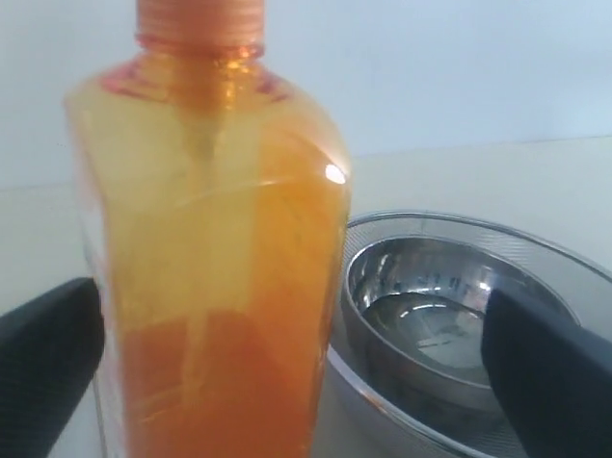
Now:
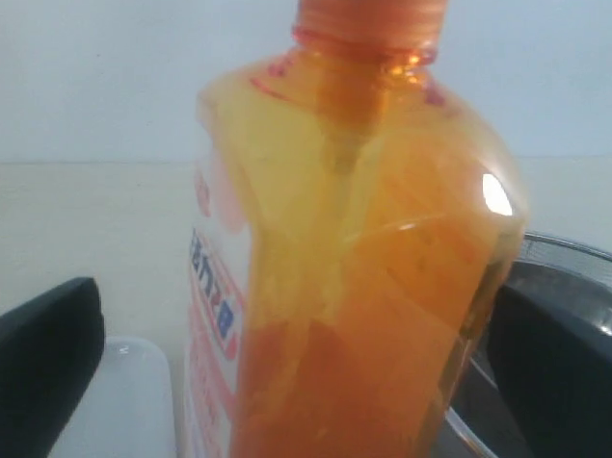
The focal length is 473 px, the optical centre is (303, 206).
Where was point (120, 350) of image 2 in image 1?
hidden
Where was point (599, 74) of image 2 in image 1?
[480, 68]
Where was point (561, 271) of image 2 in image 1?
[447, 242]
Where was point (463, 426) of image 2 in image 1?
[359, 382]
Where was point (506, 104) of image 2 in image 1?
[402, 102]
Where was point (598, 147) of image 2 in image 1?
[489, 133]
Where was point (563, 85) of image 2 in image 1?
[449, 80]
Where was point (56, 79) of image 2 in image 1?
out of view
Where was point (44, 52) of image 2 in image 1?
out of view
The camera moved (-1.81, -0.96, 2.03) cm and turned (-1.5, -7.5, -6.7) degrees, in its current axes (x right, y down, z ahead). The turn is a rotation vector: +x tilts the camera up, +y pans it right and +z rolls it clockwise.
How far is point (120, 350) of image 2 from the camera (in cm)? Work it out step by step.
In image 1: hidden, so can't triangulate
Estimated depth: about 28.6 cm
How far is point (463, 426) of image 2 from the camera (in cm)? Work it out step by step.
In image 1: (359, 382)
Lens distortion: small
Without the rotation = (359, 382) rotated by (1.5, 7.5, 6.7) degrees = (401, 381)
Disparity in x = 401 - 463 = -62 px
Pixels from centre = 401 - 303 = 98 px
Depth = (focal length * move right - pixels from centre * move ahead) / disparity = (473 * (-1.81) - 98 * 2.03) / (-62) = (-856.13 - 198.94) / (-62) = -1055.07 / (-62) = 17.0 cm
